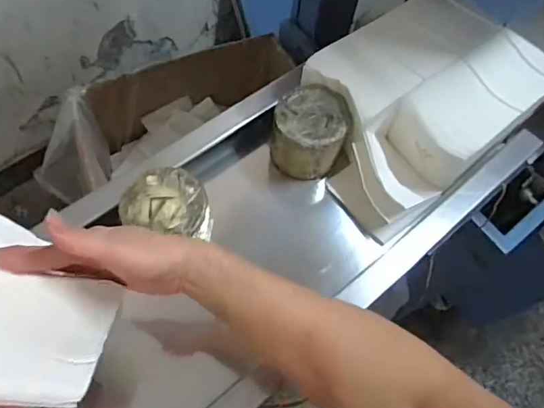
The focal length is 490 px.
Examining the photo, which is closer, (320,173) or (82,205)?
(82,205)

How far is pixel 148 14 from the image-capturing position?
4.626 feet

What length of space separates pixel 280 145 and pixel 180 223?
176mm

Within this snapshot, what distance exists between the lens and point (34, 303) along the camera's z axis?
398 mm

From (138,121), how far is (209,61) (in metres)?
0.206

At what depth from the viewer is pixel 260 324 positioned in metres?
0.415

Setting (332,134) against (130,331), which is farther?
(130,331)

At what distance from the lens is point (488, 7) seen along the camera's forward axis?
61.3 cm

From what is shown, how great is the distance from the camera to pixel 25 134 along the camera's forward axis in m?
1.429

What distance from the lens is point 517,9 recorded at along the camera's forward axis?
59.6cm

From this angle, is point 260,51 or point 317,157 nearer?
point 317,157

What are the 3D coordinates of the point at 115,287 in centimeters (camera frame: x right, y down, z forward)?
(-13.9, 7.2, 43.8)

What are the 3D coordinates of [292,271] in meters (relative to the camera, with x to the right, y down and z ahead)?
(0.029, 0.095, 0.724)

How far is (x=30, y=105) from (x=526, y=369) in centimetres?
160.7

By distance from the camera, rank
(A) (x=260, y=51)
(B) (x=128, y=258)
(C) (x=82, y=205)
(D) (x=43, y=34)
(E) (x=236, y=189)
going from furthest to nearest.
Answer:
(D) (x=43, y=34)
(A) (x=260, y=51)
(E) (x=236, y=189)
(C) (x=82, y=205)
(B) (x=128, y=258)

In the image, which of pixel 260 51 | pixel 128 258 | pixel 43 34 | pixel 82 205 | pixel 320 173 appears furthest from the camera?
pixel 43 34

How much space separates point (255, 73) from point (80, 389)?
2.420ft

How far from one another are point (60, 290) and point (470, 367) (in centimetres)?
133.1

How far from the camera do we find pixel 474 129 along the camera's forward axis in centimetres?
59.0

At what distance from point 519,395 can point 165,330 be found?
3.912 feet

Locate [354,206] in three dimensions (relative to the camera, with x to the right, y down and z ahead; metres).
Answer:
(0.108, 0.001, 0.640)

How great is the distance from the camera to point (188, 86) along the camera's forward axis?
1.022 metres

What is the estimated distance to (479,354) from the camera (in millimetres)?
1430
